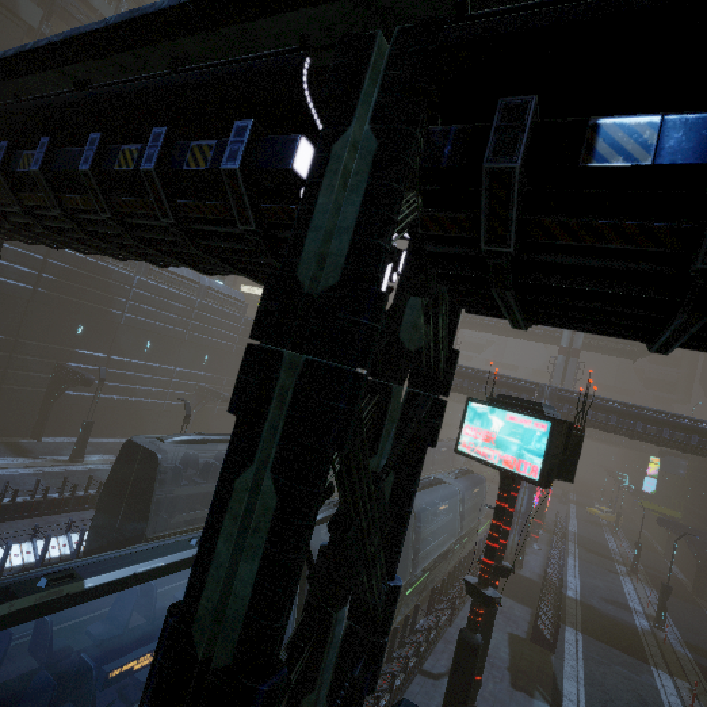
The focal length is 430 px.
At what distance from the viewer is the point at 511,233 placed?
3.24 m

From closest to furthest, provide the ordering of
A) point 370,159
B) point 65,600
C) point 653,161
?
point 653,161
point 370,159
point 65,600

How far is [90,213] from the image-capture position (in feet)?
20.5

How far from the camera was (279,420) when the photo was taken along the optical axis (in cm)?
367

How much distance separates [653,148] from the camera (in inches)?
107

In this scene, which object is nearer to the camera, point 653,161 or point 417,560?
point 653,161

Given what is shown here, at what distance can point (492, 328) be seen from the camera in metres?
57.4

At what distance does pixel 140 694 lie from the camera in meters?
7.11

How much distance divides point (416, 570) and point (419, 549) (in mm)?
2233

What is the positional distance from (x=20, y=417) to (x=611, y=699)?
3261cm

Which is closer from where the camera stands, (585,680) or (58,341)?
(585,680)

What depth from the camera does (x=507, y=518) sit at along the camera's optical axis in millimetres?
13052

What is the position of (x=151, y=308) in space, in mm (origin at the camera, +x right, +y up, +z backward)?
(-15409, 3525, -31924)

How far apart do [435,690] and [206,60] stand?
18.1m

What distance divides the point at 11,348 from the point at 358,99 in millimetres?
28950

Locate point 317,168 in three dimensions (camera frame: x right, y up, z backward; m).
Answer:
(-0.33, 1.67, -3.80)

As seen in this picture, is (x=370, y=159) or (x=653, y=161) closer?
(x=653, y=161)

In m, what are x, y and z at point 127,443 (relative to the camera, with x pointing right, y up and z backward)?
(-8.04, -3.15, -15.19)

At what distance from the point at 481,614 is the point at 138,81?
40.7 ft

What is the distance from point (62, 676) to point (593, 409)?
30.0 meters

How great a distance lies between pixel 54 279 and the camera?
25539 mm

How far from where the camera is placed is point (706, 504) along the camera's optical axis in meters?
40.4

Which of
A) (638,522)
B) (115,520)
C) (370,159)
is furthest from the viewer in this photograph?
(638,522)
